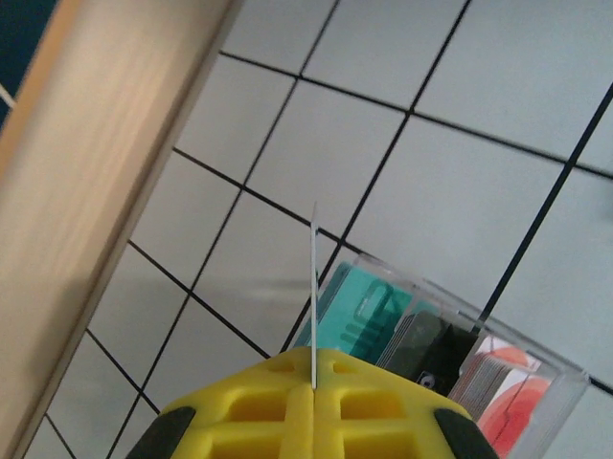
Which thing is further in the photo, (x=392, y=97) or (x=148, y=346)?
(x=148, y=346)

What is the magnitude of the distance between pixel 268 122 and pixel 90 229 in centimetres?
21.2

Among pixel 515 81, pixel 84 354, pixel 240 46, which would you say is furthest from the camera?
pixel 84 354

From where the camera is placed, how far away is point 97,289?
38.2cm

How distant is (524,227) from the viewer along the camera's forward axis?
0.214 m

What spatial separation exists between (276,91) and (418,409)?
292mm

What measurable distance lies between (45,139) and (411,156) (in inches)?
11.48

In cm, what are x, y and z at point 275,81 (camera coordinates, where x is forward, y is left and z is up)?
(31.5, 2.4, 12.5)

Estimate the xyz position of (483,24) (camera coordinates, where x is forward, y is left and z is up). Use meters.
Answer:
(0.243, -0.116, 0.135)

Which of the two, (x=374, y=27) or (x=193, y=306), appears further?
(x=193, y=306)

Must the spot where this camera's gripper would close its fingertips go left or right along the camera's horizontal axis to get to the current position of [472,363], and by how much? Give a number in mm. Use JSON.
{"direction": "right", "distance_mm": 74}

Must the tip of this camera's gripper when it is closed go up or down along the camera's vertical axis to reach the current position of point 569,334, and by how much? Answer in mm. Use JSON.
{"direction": "down", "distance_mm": 19}

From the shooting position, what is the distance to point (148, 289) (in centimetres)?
34.3

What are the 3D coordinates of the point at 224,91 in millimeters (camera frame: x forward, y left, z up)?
(340, 72, 127)

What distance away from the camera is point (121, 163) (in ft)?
1.201

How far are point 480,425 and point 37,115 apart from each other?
1.195ft

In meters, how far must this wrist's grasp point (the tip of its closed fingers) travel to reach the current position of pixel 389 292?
0.101

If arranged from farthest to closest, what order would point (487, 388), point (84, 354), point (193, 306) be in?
1. point (84, 354)
2. point (193, 306)
3. point (487, 388)

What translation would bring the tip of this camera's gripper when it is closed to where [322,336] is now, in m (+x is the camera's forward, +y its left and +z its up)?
(0.091, -0.007, -0.017)

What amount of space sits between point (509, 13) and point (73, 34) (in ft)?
1.034

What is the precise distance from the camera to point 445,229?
0.765 feet

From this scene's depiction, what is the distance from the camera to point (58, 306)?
0.383m

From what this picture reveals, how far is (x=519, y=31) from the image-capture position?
0.232 m

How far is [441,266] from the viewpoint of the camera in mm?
231

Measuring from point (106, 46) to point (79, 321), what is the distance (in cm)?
27.1

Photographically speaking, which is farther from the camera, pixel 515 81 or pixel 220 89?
pixel 220 89

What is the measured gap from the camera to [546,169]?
0.700 feet
